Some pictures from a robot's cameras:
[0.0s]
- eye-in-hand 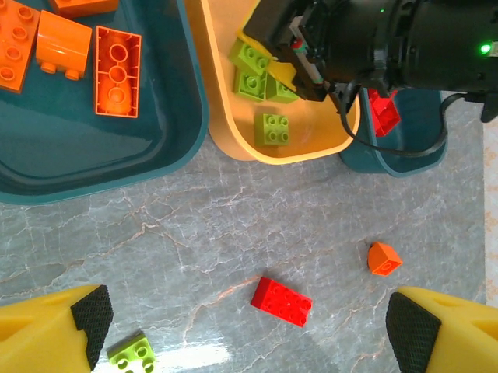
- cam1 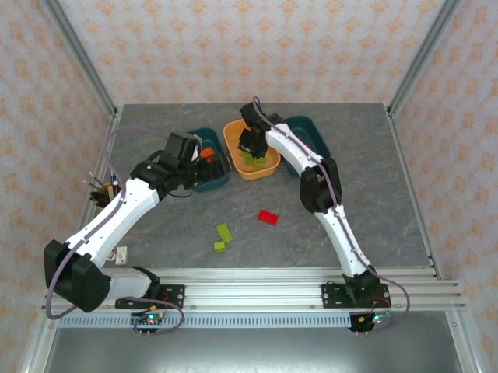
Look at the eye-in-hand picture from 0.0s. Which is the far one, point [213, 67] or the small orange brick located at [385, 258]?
The small orange brick located at [385, 258].

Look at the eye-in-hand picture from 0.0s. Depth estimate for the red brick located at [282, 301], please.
12.5 inches.

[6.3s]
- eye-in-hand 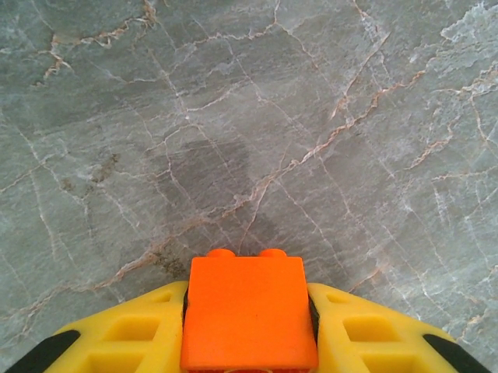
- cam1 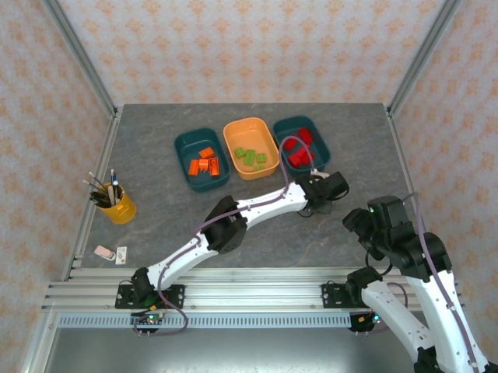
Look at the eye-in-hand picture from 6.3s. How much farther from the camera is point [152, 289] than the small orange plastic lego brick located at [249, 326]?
0.9 inches.

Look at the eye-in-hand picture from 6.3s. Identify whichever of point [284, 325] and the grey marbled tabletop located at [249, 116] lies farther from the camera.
The grey marbled tabletop located at [249, 116].

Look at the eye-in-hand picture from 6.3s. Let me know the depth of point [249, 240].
4.0 inches.

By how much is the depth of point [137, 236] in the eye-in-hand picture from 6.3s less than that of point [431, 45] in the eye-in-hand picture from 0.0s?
2.9 inches.

